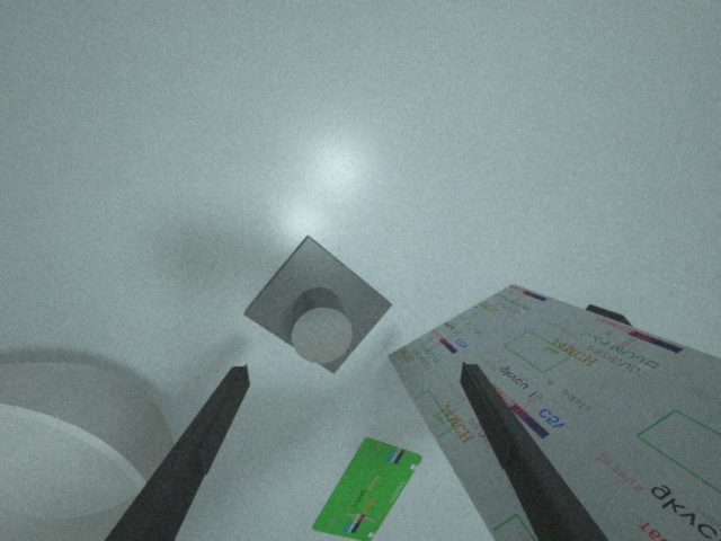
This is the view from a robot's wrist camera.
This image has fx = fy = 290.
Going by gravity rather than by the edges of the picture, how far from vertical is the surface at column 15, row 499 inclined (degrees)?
90°

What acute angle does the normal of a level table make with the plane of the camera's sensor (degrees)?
73°

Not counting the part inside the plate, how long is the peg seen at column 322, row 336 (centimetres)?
3 centimetres

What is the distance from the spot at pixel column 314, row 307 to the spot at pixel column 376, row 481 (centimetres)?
17 centimetres

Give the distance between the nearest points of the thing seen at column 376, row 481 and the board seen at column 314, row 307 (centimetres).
7 centimetres

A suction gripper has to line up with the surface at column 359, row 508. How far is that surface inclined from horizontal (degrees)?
0°

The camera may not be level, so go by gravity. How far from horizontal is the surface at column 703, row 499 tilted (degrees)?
90°

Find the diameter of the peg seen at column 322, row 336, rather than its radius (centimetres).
3 centimetres

